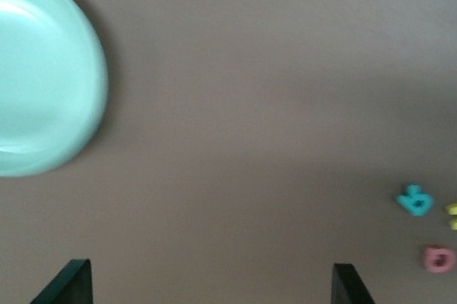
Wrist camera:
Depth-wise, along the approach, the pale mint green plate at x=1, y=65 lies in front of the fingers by 0.23 metres.
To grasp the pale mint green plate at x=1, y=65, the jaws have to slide left.
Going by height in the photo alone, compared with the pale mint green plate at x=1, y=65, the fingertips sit lower.
